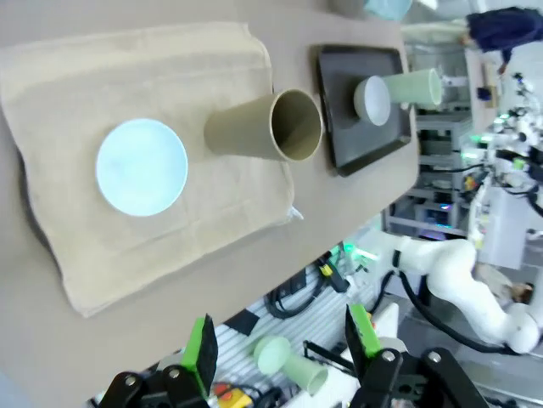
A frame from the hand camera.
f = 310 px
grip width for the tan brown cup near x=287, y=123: 7.1 centimeters
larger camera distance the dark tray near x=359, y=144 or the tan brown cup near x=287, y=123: the dark tray
